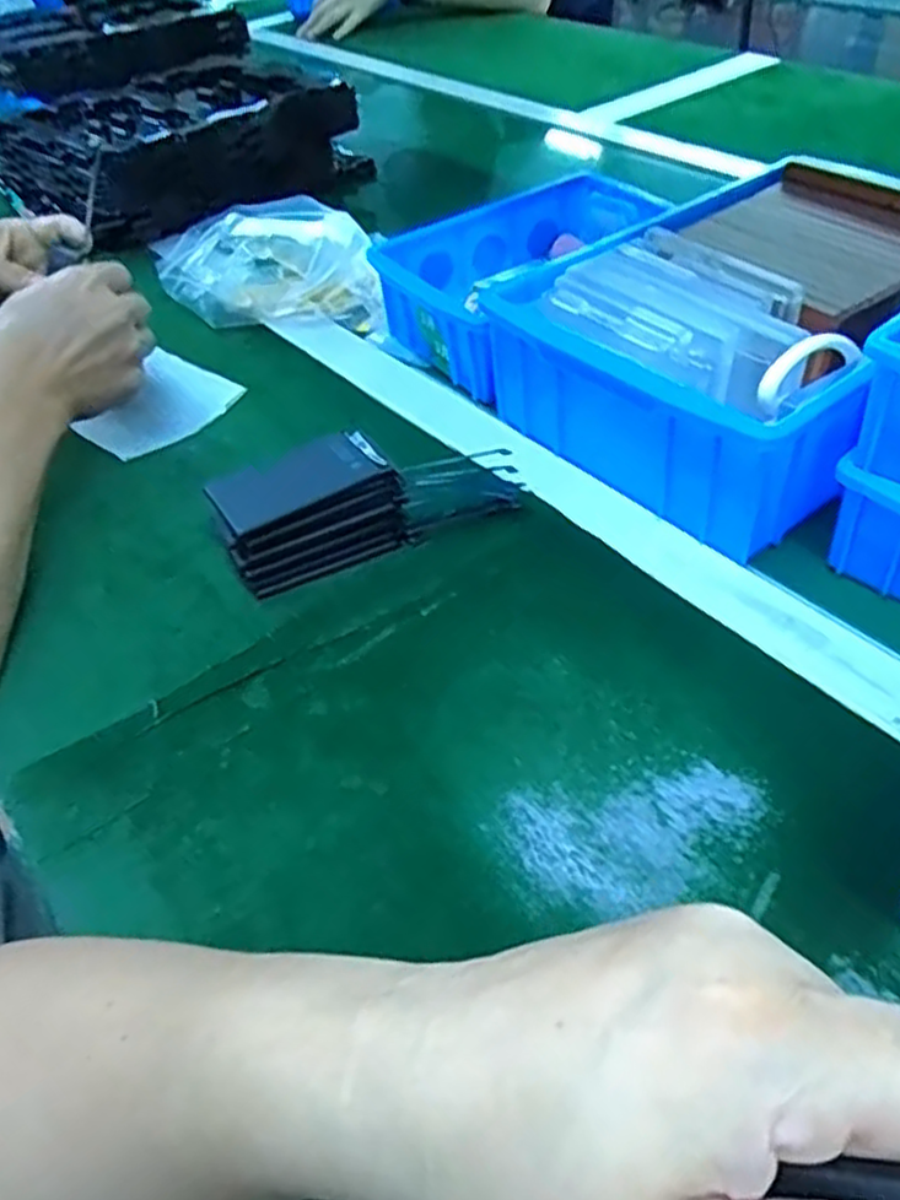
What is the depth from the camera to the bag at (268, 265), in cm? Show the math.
Opposite edges: (155, 265), (379, 275)
True span across the view ≈ 16.7 cm
Apparent span = √((379 − 155)² + (275 − 265)²) = 224 px
Focal length ≈ 860 px
Depth = focal length × true span / apparent span = 860 × 16.7 / 224 = 64.1 cm
